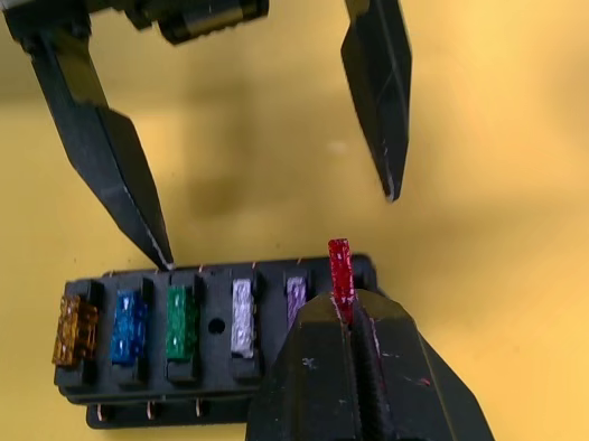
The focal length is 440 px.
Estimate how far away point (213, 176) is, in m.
0.167
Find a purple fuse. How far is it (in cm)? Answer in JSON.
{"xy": [296, 284], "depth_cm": 11.6}
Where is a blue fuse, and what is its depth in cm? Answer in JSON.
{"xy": [131, 310], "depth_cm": 11.7}
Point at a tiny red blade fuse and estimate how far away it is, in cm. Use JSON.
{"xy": [340, 257], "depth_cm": 10.5}
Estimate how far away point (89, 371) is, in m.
0.117
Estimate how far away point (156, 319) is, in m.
0.122
